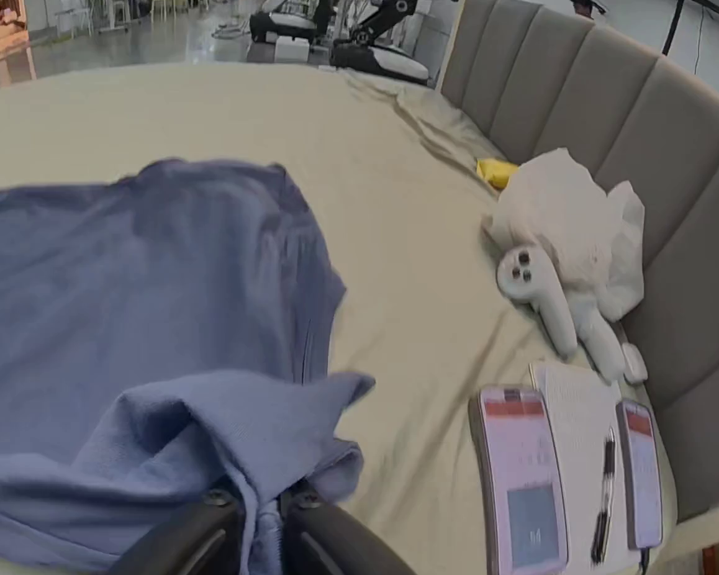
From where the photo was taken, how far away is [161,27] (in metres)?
3.493

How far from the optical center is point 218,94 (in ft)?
1.969

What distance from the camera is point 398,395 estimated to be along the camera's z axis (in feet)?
0.882

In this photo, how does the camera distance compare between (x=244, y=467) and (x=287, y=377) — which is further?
(x=287, y=377)

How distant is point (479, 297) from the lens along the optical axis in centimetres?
37.7

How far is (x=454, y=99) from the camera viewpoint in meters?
0.881

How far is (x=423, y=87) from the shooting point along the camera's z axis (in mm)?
948

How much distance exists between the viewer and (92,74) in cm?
64.7

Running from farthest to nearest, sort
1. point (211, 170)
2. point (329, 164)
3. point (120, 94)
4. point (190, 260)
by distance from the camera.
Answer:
point (120, 94)
point (329, 164)
point (211, 170)
point (190, 260)

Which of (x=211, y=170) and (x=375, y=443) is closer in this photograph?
(x=375, y=443)

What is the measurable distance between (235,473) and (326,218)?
12.95 inches

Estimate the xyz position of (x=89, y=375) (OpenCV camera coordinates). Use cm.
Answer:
(-19.3, 6.3, 19.7)

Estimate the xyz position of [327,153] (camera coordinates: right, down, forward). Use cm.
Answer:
(-4.0, -19.8, 50.0)

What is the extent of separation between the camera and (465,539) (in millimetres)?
208

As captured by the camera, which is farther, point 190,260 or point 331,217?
point 331,217

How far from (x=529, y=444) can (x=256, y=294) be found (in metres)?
0.264

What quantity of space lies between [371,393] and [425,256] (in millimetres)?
186

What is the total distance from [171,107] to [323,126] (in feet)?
0.903

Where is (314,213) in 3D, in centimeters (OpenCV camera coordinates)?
(-4.8, -8.3, 39.0)

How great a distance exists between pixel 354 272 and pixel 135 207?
24.1 centimetres

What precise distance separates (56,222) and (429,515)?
45.3 cm

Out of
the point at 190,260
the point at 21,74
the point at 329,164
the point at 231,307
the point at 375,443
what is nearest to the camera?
the point at 375,443

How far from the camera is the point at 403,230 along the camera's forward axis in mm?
415
